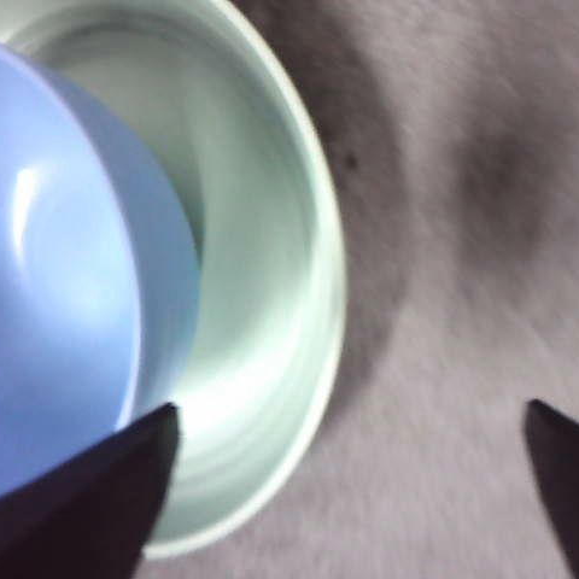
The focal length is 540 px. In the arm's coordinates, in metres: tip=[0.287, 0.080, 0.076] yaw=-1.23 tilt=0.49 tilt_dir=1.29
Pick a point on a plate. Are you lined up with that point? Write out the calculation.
Plate: pixel (257, 241)
Spot straight below the gripper: (418, 368)
Gap right in the picture ≈ -0.056 m
Gap up in the picture ≈ 0.039 m
Picture right, in the arm's axes = (cos(yaw), sin(yaw)) = (cos(-1.23), sin(-1.23)) = (0.334, -0.942)
Picture up, in the arm's axes = (-sin(yaw), cos(yaw)) = (0.942, 0.334)
Move = gap right × picture right + gap up × picture up = -0.056 × (0.334, -0.942) + 0.039 × (0.942, 0.334) = (0.018, 0.066) m
New position = tip + move = (0.287, 0.080) + (0.018, 0.066) = (0.305, 0.146) m
Distance to move = √(0.018² + 0.066²) = 0.068 m
Lined up (within 0.02 m)? 0.068 ≥ 0.02, so no
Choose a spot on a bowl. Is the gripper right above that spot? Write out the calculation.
Bowl: pixel (28, 276)
Spot straight below the gripper: (418, 368)
Gap right in the picture ≈ -0.145 m
Gap up in the picture ≈ 0.025 m
Picture right, in the arm's axes = (cos(yaw), sin(yaw)) = (cos(-1.23), sin(-1.23)) = (0.334, -0.942)
Picture up, in the arm's axes = (-sin(yaw), cos(yaw)) = (0.942, 0.334)
Move = gap right × picture right + gap up × picture up = -0.145 × (0.334, -0.942) + 0.025 × (0.942, 0.334) = (-0.025, 0.145) m
New position = tip + move = (0.287, 0.080) + (-0.025, 0.145) = (0.262, 0.225) m
Distance to move = √((-0.025)² + 0.145²) = 0.147 m
Lined up (within 0.02 m)? 0.147 ≥ 0.02, so no
